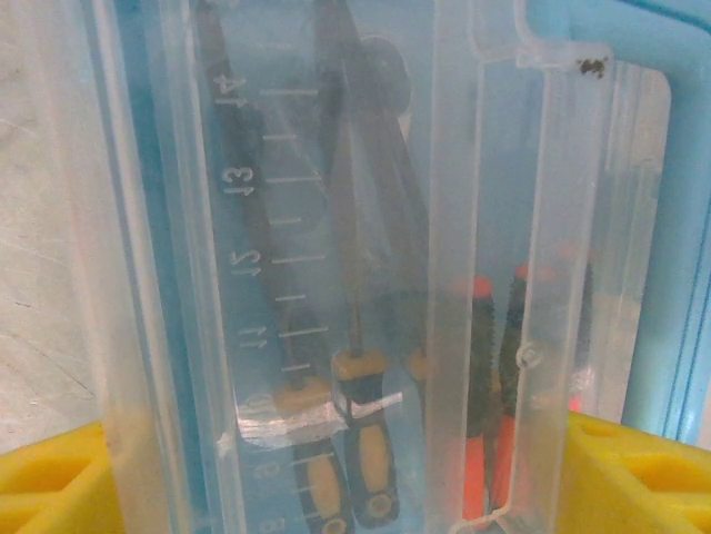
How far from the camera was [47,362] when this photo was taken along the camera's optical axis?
0.165 m

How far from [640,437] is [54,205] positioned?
7.18 inches

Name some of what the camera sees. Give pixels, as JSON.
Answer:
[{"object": "lid", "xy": [489, 223]}]

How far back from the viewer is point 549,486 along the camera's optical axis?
0.083 m

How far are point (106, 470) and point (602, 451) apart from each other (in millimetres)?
79

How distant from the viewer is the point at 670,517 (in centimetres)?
5.4

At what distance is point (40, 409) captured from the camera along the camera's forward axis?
168 millimetres

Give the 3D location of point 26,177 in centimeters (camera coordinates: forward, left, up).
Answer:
(14.9, 11.2, 3.2)

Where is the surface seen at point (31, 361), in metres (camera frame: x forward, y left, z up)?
(0.163, 0.120, -0.035)

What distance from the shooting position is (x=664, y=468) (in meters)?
0.071

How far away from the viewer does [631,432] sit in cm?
7.7

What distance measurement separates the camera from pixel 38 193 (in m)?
0.152

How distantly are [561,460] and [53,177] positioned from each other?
6.85 inches

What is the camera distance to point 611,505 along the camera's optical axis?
64 mm
